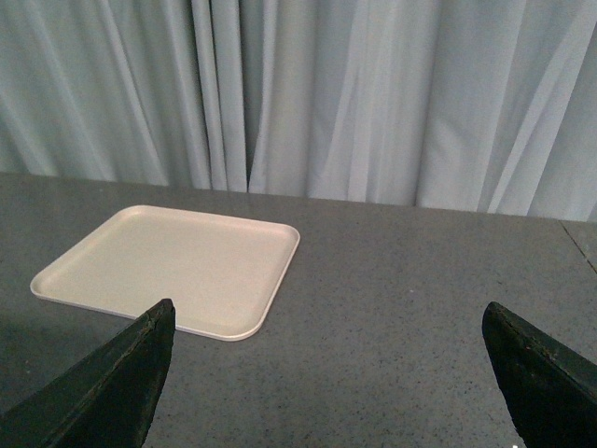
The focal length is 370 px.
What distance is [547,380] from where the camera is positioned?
7.6cm

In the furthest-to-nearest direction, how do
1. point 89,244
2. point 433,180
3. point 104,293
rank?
point 433,180, point 89,244, point 104,293

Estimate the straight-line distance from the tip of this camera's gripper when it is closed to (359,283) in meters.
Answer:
0.388

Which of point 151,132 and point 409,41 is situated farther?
point 151,132

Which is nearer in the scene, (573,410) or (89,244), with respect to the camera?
(573,410)

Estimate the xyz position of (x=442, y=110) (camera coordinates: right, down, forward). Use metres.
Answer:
(0.209, -0.171, 0.536)

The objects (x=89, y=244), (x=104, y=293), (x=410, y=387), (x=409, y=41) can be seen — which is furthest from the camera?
(x=89, y=244)

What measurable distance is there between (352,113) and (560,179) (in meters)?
0.332

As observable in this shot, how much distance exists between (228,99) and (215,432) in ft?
1.598

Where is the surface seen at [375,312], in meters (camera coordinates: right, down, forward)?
(0.090, 0.098, 0.434)

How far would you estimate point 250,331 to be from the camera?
0.402 meters

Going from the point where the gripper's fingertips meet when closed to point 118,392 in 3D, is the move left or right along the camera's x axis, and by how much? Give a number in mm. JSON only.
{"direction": "left", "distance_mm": 43}

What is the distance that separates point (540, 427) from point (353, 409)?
27.9cm

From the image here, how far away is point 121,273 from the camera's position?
0.498m

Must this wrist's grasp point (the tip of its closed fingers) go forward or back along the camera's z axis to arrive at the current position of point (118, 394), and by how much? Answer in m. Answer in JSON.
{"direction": "back", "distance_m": 0.027}

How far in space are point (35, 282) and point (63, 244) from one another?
10.1cm

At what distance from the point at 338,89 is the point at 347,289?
0.934ft

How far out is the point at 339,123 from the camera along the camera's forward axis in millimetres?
563

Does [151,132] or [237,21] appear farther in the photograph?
[151,132]

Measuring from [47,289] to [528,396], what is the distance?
54.1 centimetres

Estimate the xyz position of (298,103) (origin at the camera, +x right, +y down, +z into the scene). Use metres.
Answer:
(-0.001, -0.201, 0.596)

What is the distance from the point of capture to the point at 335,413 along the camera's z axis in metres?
0.328

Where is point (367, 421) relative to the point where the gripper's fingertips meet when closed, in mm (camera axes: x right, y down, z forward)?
(52, 145, 220)

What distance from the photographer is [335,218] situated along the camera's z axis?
624 mm

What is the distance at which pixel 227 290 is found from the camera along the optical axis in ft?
1.533

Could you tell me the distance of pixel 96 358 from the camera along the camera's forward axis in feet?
0.243

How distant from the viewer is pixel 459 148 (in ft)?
1.823
